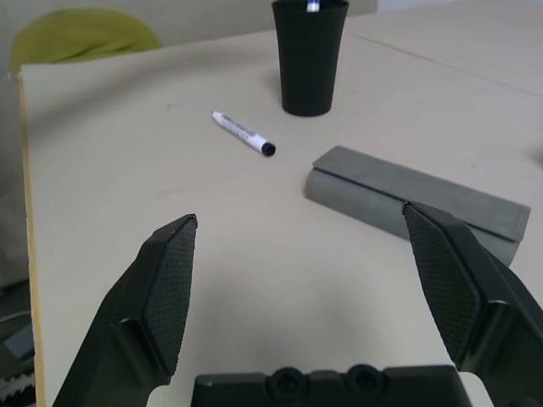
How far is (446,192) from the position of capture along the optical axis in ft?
0.90

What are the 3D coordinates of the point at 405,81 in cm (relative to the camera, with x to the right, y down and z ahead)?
(19.7, -17.9, 52.9)

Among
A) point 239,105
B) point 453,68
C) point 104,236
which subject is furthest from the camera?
point 453,68

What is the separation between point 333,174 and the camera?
295 mm

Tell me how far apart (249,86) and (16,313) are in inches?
43.43

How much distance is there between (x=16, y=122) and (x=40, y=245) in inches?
34.96

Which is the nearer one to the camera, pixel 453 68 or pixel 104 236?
pixel 104 236

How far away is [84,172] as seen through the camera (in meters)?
0.36

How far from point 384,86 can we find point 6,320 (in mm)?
1255

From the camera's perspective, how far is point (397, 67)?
576mm

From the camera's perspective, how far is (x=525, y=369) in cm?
7.2

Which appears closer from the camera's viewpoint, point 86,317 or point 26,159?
point 86,317

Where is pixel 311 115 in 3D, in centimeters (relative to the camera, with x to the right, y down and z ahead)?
(4.9, -10.6, 44.0)

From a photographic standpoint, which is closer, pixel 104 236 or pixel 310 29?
pixel 104 236

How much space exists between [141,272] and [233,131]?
0.33m

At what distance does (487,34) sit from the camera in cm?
72.6

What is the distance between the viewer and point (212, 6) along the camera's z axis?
106.2 centimetres

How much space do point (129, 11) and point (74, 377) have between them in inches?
42.99

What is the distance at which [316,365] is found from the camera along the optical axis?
20.2 cm

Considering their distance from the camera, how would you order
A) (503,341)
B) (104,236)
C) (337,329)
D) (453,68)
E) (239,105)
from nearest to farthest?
(503,341) → (337,329) → (104,236) → (239,105) → (453,68)

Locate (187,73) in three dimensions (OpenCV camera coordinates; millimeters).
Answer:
(-132, -206, 573)

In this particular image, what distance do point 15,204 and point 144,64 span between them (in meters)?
0.76

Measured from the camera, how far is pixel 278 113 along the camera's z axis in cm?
45.3
